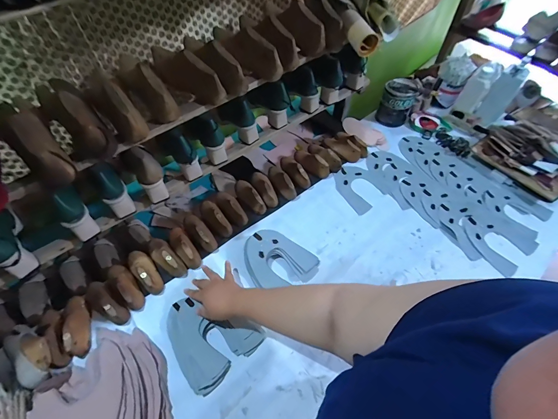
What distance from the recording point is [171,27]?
2.719 feet

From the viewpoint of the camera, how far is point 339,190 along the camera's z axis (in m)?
0.889

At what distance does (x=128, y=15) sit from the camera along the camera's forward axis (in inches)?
29.33

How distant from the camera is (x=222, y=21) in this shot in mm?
909

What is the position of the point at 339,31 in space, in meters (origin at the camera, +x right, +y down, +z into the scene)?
(0.151, -0.442, 0.724)

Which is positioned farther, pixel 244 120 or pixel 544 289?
pixel 244 120

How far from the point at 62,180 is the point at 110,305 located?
29.9 cm

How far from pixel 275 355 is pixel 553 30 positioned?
133.4 centimetres

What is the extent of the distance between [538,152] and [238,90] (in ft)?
2.912

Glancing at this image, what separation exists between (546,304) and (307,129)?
109.8 centimetres

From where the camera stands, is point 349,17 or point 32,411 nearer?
point 32,411

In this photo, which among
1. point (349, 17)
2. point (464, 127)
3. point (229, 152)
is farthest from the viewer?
point (464, 127)

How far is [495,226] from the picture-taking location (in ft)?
2.638

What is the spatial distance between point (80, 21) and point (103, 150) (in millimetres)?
394

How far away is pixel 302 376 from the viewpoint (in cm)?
61.6

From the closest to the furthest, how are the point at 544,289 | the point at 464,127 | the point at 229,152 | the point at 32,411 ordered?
the point at 544,289
the point at 32,411
the point at 229,152
the point at 464,127

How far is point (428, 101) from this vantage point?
105.3 cm

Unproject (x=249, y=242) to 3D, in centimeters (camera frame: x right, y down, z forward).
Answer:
(-7.4, 8.3, 73.4)

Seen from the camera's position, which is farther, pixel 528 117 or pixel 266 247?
pixel 528 117

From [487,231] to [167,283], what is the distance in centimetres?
86.4

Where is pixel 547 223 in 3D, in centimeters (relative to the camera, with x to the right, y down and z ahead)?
(74.4, 4.0, 80.8)

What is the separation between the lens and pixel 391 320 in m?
0.338

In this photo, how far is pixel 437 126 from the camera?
1028 mm
